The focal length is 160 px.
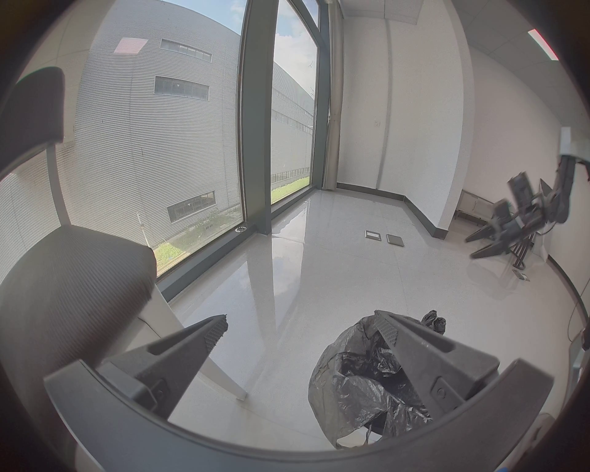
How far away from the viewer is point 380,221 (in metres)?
1.321

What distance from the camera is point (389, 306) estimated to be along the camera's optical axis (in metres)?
0.550

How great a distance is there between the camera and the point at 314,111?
5.571 ft

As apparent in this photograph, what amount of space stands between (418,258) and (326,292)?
0.692 meters

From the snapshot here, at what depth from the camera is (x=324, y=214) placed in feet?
4.485

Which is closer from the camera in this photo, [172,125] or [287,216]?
[172,125]

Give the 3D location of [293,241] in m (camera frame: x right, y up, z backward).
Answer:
(-0.010, -0.027, -0.958)

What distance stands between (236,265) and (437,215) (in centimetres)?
158.4

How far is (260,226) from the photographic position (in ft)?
3.213

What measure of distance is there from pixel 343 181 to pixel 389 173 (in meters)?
0.681

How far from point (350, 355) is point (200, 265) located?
67.0 cm

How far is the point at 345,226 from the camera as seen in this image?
1.175 metres

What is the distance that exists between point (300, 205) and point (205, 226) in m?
0.984

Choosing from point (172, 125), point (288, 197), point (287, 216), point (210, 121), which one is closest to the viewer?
point (172, 125)

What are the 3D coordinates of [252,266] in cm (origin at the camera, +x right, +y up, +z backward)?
(-20.1, -14.0, -74.0)

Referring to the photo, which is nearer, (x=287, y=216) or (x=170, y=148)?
(x=170, y=148)

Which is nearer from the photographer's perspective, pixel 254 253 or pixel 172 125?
pixel 172 125

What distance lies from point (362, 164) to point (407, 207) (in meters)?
0.870

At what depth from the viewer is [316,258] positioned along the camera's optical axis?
2.683 feet

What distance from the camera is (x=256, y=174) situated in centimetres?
82.6

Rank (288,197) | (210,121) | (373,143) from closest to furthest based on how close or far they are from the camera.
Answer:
(210,121), (288,197), (373,143)

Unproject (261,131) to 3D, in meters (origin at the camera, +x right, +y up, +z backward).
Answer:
(-0.166, 0.530, -0.707)

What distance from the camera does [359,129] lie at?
1.852 m
